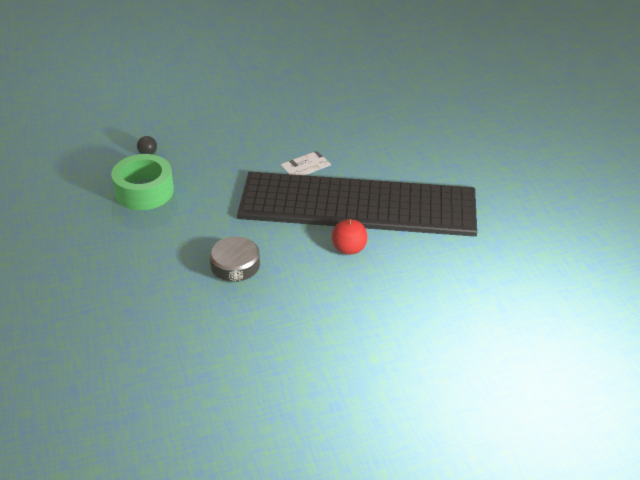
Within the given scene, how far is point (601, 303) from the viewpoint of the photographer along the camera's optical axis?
147.6 centimetres

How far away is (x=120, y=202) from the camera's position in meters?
1.65

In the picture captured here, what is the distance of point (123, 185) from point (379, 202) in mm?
469

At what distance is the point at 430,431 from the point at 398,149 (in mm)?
688

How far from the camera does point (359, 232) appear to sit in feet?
5.00

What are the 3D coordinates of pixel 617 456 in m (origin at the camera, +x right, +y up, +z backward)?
(0.418, -0.304, -1.252)

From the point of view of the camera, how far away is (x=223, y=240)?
1.53 metres

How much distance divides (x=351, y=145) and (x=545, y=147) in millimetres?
394

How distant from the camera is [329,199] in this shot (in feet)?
5.40

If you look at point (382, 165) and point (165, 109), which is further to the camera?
point (165, 109)

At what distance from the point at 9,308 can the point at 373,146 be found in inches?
30.24

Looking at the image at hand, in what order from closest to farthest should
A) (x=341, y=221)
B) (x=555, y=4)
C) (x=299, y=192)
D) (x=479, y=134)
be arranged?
(x=341, y=221), (x=299, y=192), (x=479, y=134), (x=555, y=4)

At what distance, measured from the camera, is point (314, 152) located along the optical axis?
1782mm

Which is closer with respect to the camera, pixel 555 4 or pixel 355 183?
pixel 355 183

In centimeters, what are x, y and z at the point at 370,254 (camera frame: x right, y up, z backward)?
(8.8, -2.5, -155.9)

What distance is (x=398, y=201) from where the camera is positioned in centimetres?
164.5

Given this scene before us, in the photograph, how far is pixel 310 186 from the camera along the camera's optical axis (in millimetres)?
1674
